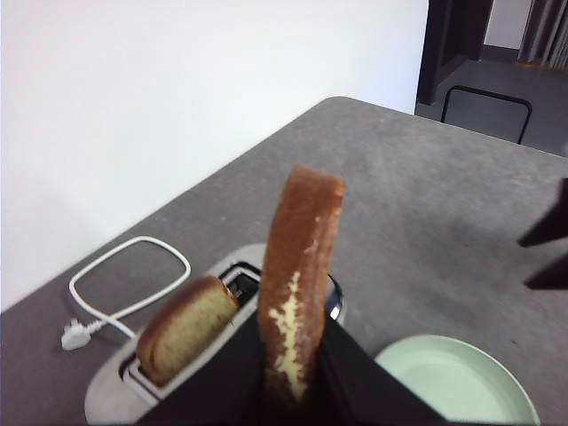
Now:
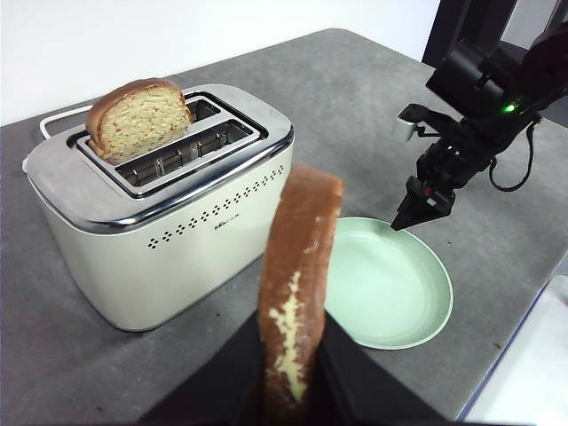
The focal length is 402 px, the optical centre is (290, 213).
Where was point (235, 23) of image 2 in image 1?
[238, 125]
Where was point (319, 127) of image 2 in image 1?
[344, 221]
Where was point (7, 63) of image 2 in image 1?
[29, 234]
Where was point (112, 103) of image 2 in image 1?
[160, 329]
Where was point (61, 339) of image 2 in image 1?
out of view
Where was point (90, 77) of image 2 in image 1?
[110, 219]
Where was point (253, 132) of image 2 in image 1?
hidden
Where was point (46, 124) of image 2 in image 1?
[77, 281]
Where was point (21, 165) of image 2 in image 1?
[61, 337]
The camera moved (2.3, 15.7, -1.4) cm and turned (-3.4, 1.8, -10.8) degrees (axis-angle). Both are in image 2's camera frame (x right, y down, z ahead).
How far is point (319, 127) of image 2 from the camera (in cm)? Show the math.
In image 1: (344, 221)
Lens distortion: small
Without the rotation = (344, 221) rotated by (3.4, -1.8, 10.8) degrees = (331, 206)
Parallax in y = 206 − 127 = 79 px
Pixels from centre = 206 − 213 = -7 px
Depth = (focal length × move down − pixels from centre × move ahead) / parallax = (402 × 15.7 − (-7) × (-1.4)) / 79 = (6311.4 − 9.8) / 79 = 6301.6 / 79 = 79.8 cm
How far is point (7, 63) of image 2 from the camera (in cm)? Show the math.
In image 1: (29, 234)
Lens distortion: small
Without the rotation = (29, 234) rotated by (3.4, -1.8, 10.8) degrees = (13, 159)
Parallax in y = 159 − 63 = 96 px
Pixels from centre = 159 − 213 = -54 px
Depth = (focal length × move down − pixels from centre × move ahead) / parallax = (402 × 15.7 − (-54) × (-1.4)) / 96 = (6311.4 − 75.6) / 96 = 6235.8 / 96 = 65.0 cm
